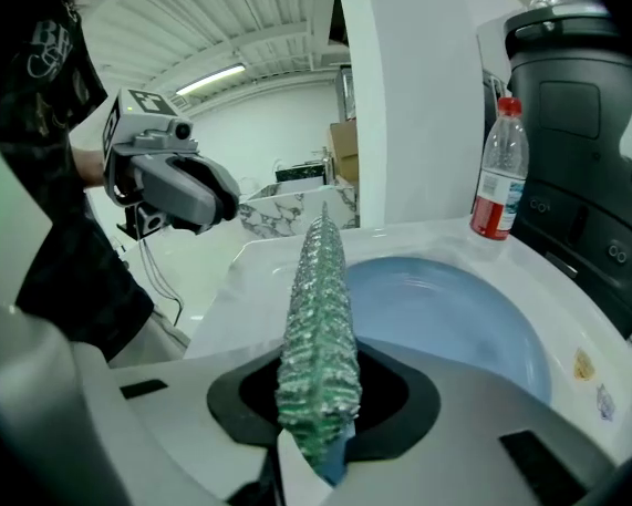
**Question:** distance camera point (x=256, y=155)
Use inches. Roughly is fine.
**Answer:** 128 inches

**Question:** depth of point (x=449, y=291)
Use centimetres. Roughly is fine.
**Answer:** 18 centimetres

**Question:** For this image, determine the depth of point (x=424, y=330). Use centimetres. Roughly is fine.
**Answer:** 15 centimetres

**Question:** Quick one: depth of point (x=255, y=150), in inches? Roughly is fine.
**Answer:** 126 inches

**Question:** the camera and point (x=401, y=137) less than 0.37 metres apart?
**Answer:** yes

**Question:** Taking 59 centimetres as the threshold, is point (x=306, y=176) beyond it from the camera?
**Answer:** yes

